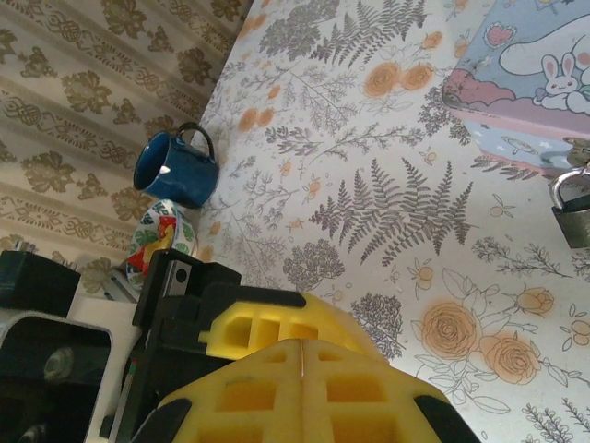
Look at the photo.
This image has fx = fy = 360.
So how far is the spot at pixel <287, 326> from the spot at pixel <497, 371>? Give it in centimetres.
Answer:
17.4 centimetres.
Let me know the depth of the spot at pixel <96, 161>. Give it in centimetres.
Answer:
60.3 centimetres.
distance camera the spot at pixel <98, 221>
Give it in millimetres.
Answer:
623 millimetres.
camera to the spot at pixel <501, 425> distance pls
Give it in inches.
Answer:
8.4 inches.
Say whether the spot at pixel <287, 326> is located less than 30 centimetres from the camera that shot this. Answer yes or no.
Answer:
Yes.
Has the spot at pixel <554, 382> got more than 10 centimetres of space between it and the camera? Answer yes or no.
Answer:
Yes.
